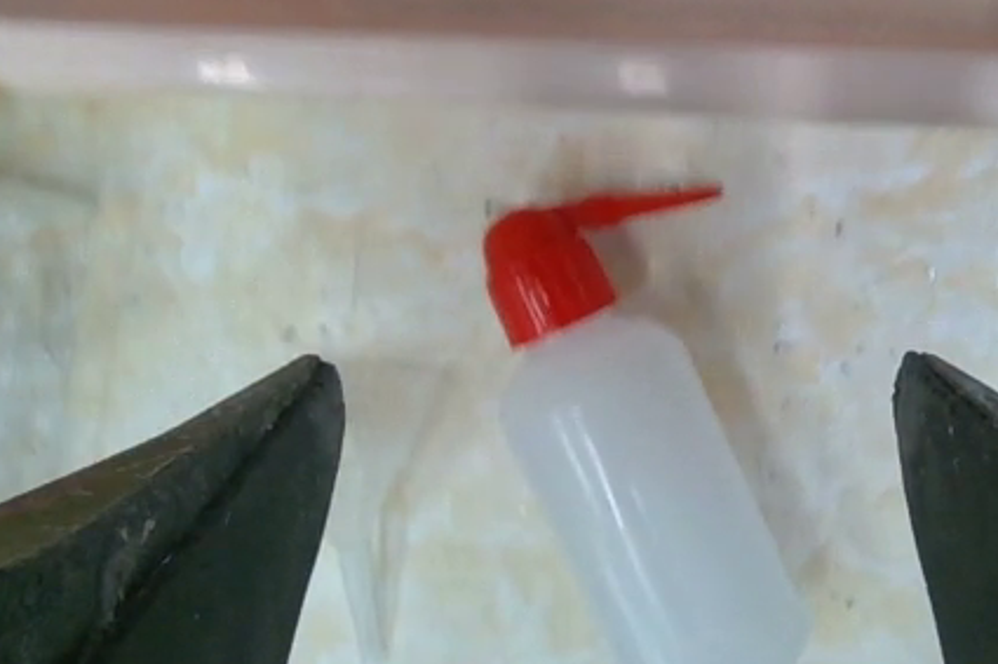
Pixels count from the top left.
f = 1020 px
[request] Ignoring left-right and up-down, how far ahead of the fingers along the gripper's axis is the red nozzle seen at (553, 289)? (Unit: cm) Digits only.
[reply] 9.3
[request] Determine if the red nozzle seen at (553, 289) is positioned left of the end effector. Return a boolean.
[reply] True
